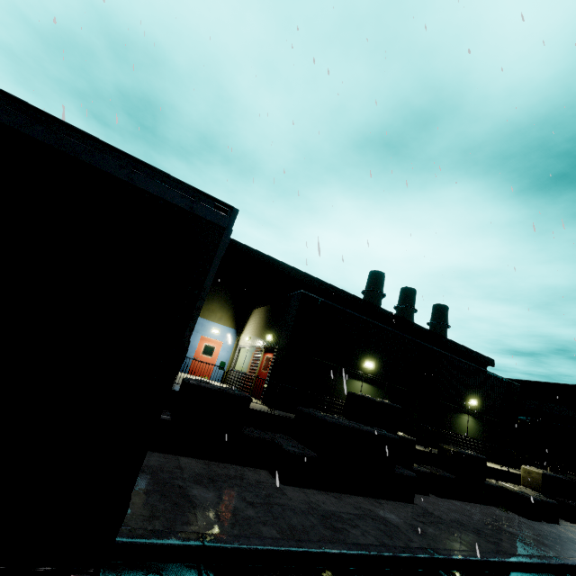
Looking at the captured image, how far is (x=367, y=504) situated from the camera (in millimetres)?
7953

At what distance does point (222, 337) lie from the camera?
19.1 m

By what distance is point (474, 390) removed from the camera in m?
17.2

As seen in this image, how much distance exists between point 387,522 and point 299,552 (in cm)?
357

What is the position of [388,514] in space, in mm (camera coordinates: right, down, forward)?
(2664, 6008, 7645)

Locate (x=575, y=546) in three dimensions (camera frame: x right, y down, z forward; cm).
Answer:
(973, 875, 974)

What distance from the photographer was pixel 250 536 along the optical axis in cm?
467

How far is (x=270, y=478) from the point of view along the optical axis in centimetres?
779

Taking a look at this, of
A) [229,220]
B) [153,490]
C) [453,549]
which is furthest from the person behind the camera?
[453,549]

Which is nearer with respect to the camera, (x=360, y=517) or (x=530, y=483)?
(x=360, y=517)

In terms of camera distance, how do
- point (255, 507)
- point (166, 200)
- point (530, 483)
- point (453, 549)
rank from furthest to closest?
1. point (530, 483)
2. point (453, 549)
3. point (255, 507)
4. point (166, 200)

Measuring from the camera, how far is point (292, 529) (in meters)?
5.35

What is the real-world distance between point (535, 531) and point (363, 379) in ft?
24.9

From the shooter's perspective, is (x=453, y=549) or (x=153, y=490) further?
(x=453, y=549)

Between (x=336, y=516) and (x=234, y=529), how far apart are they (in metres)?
2.89

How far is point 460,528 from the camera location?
8164 millimetres

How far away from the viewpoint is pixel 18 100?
206 cm

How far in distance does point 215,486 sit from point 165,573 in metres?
2.65

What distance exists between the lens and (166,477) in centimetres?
601

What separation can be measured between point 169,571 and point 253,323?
569 inches

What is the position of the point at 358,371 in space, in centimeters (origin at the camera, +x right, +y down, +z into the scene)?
(337, 397, 1375)

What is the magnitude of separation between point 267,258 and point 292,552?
17.4 m
